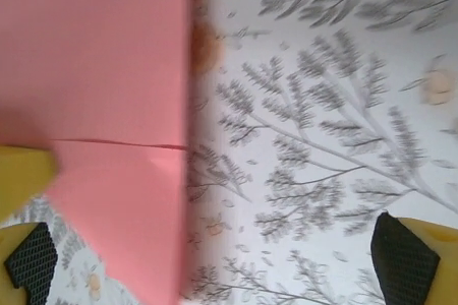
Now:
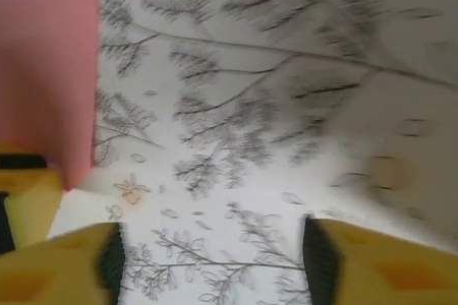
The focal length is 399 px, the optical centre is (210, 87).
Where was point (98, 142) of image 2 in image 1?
[196, 185]
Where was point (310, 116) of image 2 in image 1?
[365, 206]
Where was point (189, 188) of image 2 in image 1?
[264, 233]
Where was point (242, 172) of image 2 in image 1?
[308, 231]
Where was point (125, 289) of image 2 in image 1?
[185, 298]
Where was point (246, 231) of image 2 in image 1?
[300, 272]
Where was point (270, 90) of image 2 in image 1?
[341, 183]
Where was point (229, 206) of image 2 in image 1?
[291, 252]
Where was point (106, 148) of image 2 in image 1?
[202, 191]
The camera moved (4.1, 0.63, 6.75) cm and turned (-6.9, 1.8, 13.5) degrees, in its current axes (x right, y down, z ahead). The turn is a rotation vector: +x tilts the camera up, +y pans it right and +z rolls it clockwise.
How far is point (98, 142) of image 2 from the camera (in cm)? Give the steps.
In image 1: (196, 185)
Lens distortion: small
Corrected for the turn = (196, 185) rotated by (6.9, -1.8, -13.5) degrees = (201, 138)
Disparity in x = 201 - 98 = 103 px
Pixels from centre = 201 - 210 = -9 px
Depth = (focal length * move right - pixels from centre * move ahead) / disparity = (399 * 4.1 - (-9) * 6.75) / 103 = (1635.9 - (-60.75)) / 103 = 1696.65 / 103 = 16.5 cm
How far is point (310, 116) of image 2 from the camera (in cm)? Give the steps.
In image 1: (365, 206)
Lens distortion: small
Corrected for the turn = (365, 206) rotated by (6.9, -1.8, -13.5) degrees = (365, 118)
Disparity in x = 365 - 310 = 55 px
Pixels from centre = 365 - 210 = 155 px
Depth = (focal length * move right - pixels from centre * move ahead) / disparity = (399 * 4.1 - 155 * 6.75) / 55 = (1635.9 - 1046.25) / 55 = 589.65 / 55 = 10.7 cm
